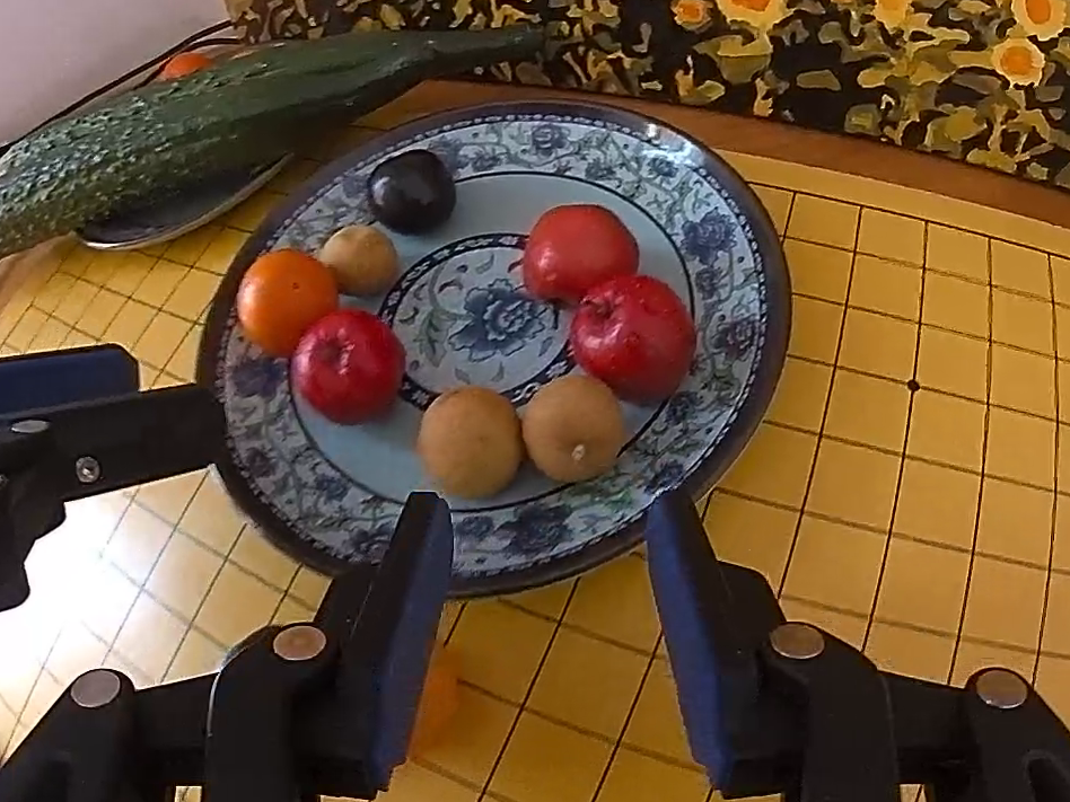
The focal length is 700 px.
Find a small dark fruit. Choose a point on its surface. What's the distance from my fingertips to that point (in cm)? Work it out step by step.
Where the fingertips would meet: at (559, 521), depth ~ 12.9 cm
Small dark fruit: at (411, 193), depth ~ 21.5 cm
Forward = object depth - fingertip depth = 21.5 - 12.9 = 8.6 cm
Right of the fingertips ~ -4.7 cm
Down from the fingertips ~ -8.0 cm
Total distance = sqrt(forward**2 + right**2 + down**2) = sqrt(8.6**2 + (-4.7)**2 + (-8.0)**2) = 12.7 cm
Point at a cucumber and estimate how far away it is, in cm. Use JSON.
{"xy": [247, 106], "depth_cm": 22.8}
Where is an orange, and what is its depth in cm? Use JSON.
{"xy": [284, 290], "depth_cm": 18.2}
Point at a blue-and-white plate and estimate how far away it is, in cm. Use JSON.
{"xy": [323, 488], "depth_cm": 17.4}
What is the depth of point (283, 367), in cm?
20.2
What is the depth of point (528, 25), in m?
0.26
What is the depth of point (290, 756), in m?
0.06
